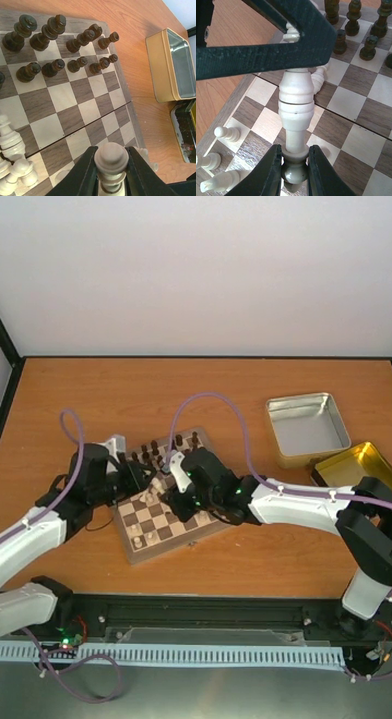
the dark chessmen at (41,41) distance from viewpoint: 16.6 cm
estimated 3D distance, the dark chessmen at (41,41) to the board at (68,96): 6.6 cm
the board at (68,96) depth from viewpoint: 19.5 cm
